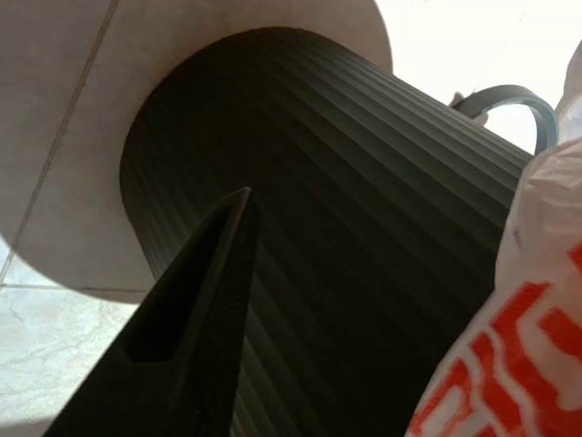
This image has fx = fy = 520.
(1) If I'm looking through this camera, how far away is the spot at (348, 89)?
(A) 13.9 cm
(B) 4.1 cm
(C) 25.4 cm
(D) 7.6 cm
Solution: C
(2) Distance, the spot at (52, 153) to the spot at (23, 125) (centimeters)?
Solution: 2.1 cm
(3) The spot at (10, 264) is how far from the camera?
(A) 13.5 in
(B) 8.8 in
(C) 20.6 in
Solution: A
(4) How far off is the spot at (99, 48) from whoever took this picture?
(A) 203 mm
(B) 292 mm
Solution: B
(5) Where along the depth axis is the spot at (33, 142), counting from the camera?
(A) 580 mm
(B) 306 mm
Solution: B
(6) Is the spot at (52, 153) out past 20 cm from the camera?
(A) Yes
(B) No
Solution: A
